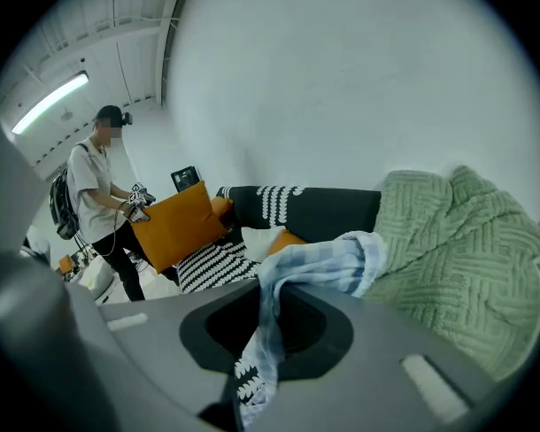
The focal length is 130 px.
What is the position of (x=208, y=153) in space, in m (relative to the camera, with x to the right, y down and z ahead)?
(-0.612, -0.622, 1.192)

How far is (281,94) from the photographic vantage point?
0.400 m

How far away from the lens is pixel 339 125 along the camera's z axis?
0.326m

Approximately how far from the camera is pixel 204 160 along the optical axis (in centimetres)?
137.6

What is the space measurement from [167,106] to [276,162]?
2911 millimetres

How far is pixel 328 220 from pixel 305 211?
101mm

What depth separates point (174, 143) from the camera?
7.007 feet

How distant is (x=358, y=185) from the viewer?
369 mm

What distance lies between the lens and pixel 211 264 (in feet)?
2.249

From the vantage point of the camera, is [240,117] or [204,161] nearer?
[240,117]

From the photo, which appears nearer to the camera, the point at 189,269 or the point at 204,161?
the point at 189,269

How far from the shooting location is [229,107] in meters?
0.645

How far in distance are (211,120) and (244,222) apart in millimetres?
844

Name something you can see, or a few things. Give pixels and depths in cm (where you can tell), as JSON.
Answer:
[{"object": "cloth", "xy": [320, 264], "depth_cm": 9.5}, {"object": "person", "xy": [103, 197]}]

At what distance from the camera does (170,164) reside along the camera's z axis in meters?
2.208

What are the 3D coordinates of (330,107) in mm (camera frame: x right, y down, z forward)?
(182, -325, 315)

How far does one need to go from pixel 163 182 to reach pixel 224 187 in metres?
2.035

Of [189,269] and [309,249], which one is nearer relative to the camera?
[309,249]
